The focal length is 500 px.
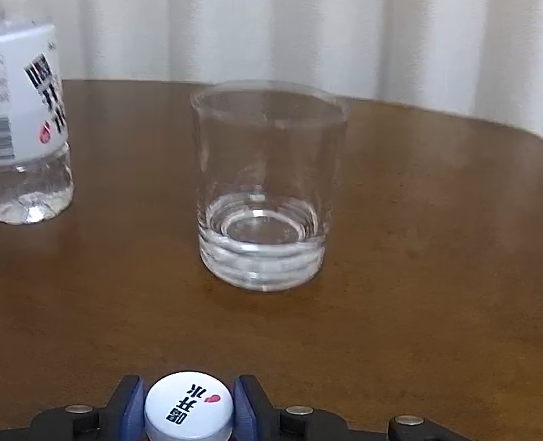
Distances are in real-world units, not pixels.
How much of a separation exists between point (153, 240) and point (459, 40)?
448mm

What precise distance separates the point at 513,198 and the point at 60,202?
317 mm

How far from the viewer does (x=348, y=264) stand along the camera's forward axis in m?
0.260

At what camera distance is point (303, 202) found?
222 mm

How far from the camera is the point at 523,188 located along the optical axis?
369 mm

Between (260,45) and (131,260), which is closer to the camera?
(131,260)

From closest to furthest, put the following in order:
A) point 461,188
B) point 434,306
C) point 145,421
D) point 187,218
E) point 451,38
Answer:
point 145,421 → point 434,306 → point 187,218 → point 461,188 → point 451,38

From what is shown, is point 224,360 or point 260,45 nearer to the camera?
point 224,360

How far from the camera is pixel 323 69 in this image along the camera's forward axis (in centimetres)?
59.2

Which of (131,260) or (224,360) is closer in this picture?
(224,360)

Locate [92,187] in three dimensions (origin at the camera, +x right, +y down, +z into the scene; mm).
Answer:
(-119, -23, 323)

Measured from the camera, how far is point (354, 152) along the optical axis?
405 mm

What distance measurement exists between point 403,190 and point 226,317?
184mm

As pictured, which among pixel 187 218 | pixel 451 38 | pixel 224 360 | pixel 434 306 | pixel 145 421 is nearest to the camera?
pixel 145 421

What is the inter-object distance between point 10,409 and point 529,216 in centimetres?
33.4

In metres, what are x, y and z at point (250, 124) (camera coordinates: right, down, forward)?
(-0.008, -0.039, 0.201)

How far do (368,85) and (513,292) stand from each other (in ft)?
1.330

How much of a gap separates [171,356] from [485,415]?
0.128 m

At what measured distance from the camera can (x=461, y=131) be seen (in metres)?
0.487

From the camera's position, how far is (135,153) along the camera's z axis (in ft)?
1.252

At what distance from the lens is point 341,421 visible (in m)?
0.091

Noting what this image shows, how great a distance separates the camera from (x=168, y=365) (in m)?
0.188

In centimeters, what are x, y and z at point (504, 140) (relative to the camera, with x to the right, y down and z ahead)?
(24.4, -8.5, 47.8)
